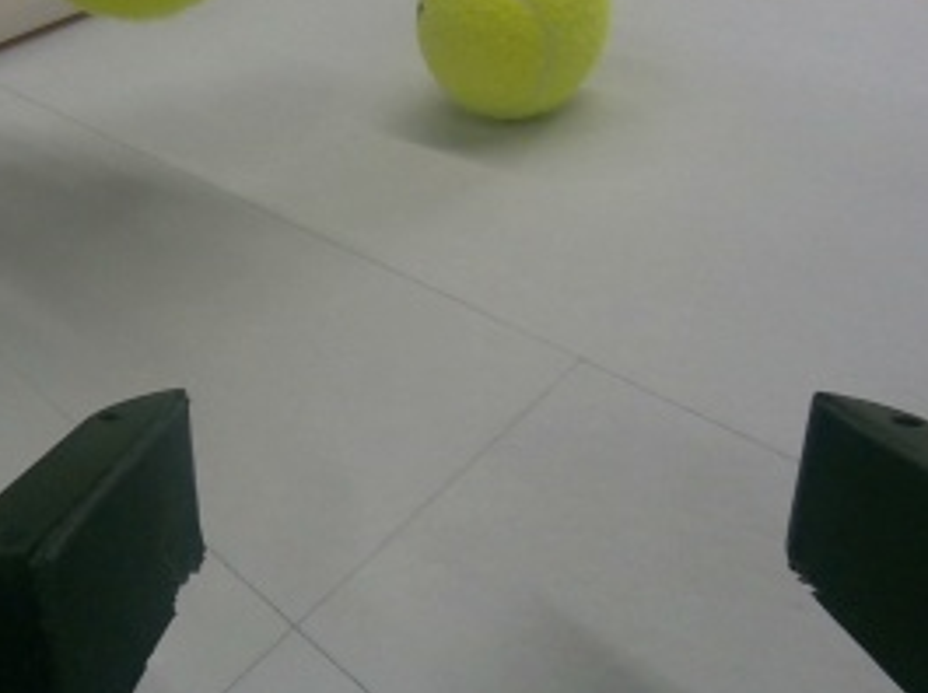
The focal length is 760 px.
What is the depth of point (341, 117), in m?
0.30
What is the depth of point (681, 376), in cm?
17.9
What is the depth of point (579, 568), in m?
0.14
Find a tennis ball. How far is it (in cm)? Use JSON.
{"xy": [513, 29], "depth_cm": 23.8}
